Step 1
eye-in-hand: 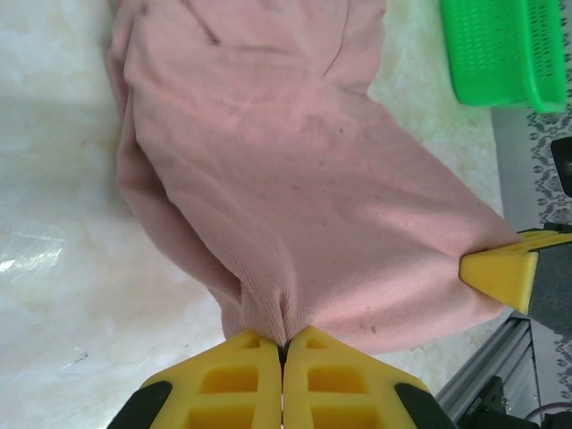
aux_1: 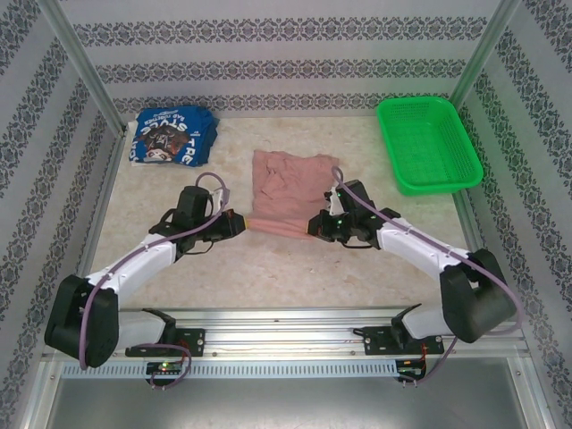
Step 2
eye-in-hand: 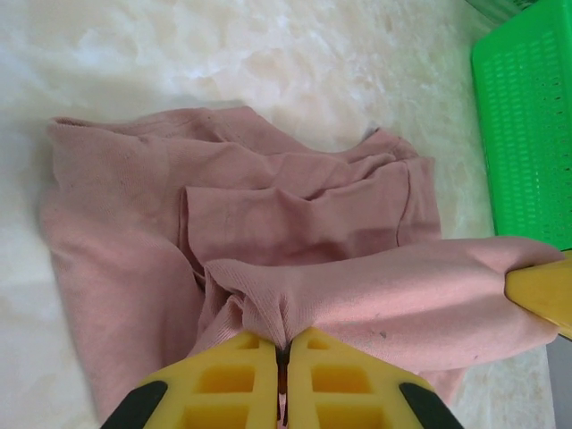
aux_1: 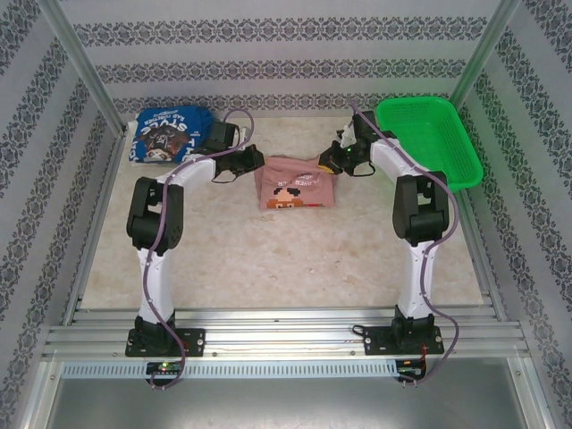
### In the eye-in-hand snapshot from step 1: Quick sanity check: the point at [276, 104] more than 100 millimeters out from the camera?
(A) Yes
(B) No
(A) Yes

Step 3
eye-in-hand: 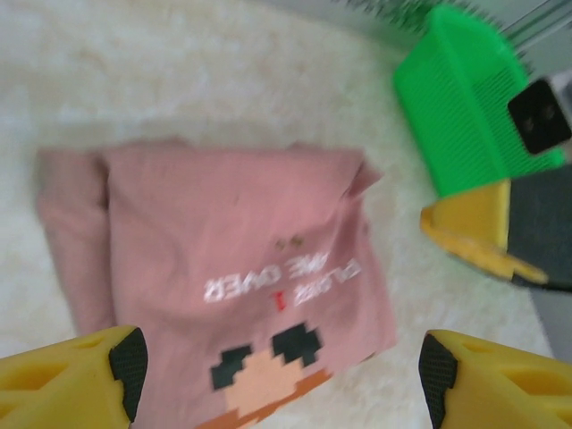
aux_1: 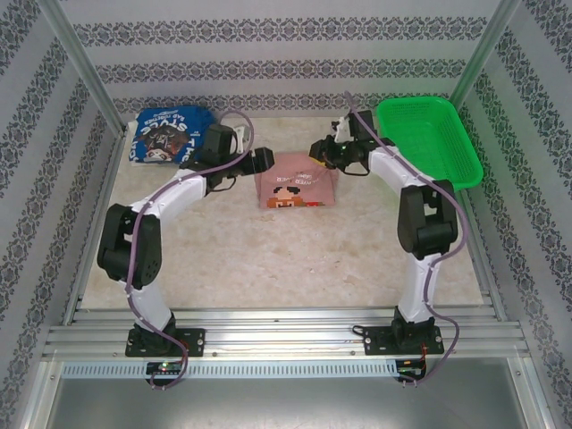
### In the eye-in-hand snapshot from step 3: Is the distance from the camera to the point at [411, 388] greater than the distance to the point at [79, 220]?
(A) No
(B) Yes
(B) Yes

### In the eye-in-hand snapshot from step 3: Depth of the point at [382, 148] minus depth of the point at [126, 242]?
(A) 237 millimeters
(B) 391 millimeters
(A) 237 millimeters

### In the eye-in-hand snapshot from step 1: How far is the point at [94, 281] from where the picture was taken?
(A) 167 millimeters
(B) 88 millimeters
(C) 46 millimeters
(A) 167 millimeters

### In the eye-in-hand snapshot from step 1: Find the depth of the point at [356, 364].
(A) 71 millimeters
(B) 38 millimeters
(A) 71 millimeters

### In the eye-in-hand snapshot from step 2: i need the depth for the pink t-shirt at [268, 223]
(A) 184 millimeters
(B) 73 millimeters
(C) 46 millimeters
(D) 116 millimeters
(A) 184 millimeters

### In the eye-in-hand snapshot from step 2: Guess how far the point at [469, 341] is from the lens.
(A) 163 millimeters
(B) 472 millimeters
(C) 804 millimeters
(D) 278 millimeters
(A) 163 millimeters

